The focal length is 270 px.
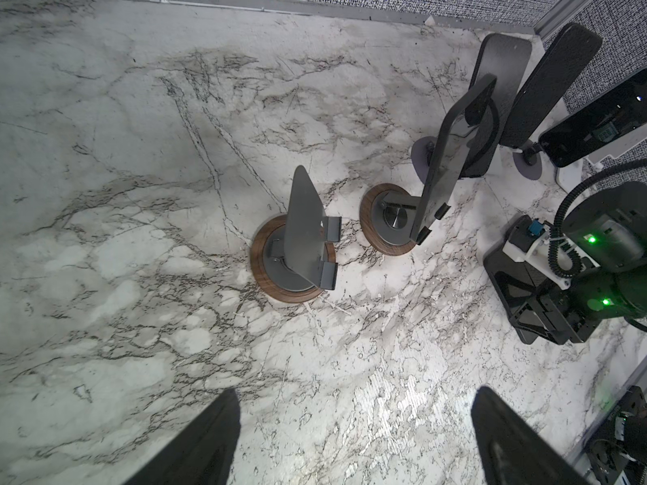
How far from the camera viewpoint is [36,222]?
255 mm

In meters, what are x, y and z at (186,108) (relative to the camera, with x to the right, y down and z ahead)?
(-0.143, -0.132, 0.310)

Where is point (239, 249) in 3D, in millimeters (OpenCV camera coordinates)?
(-85, 8, 297)

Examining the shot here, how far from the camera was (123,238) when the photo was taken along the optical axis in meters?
0.27

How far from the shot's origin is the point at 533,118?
0.37 m

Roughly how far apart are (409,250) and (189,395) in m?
0.28

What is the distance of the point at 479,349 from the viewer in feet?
1.18

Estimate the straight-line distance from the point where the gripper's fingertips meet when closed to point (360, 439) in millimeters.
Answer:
253

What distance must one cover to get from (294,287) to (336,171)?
0.15 m

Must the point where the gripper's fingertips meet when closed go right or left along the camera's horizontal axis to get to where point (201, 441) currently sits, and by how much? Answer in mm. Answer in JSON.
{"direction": "left", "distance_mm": 41}

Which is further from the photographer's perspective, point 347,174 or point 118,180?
point 347,174

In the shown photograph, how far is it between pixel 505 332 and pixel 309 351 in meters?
0.30

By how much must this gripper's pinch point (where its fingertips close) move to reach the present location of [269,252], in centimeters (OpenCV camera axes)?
(-6.5, -4.2, 20.1)

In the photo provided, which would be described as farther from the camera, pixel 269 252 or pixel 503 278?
pixel 503 278

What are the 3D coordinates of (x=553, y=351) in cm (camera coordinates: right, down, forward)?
(38.4, 17.0, 40.6)

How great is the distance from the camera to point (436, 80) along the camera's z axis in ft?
1.45

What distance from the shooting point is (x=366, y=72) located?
0.40 m

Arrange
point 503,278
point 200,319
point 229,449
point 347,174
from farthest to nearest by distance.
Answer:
point 503,278 → point 347,174 → point 200,319 → point 229,449

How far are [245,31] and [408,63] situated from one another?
24.5 centimetres

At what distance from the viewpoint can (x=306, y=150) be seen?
1.124 feet

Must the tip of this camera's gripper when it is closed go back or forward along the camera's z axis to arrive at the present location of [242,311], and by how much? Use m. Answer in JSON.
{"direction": "forward", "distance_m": 0.193}

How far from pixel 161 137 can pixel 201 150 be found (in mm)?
36

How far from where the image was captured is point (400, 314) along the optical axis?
1.104 ft

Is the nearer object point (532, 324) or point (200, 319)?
point (200, 319)

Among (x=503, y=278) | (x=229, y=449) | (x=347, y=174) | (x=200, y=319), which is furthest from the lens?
(x=503, y=278)

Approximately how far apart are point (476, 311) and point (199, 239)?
0.37m

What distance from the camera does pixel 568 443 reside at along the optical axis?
378 millimetres
